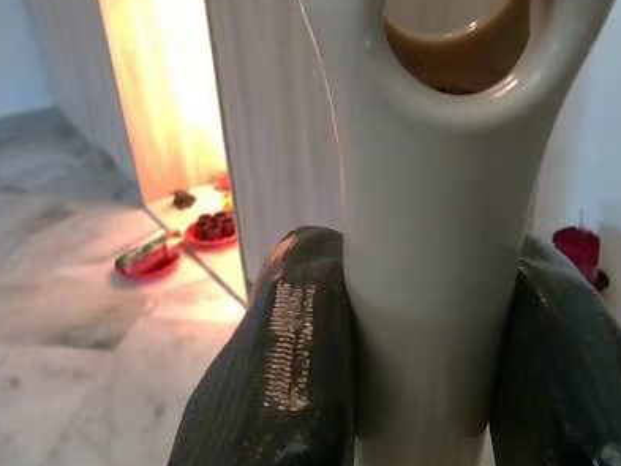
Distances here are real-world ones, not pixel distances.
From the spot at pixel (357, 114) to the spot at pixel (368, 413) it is 0.041m.
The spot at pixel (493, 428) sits 0.077m from the camera.
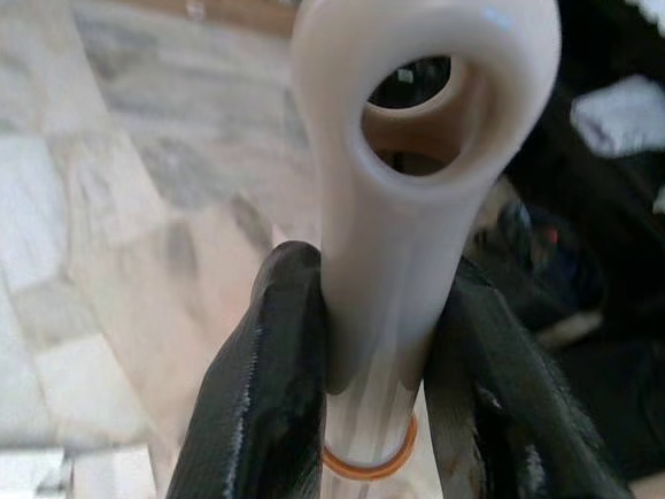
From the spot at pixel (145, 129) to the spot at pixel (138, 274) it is 0.371m.
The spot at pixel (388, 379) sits 0.082m from the camera.
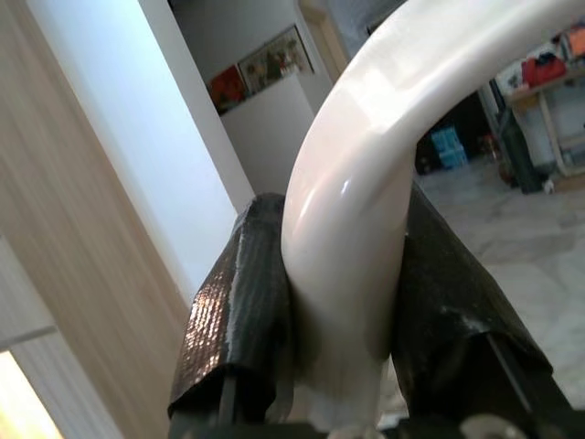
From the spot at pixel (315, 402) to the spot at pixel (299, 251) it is 0.031m.
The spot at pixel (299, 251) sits 0.061m from the camera.
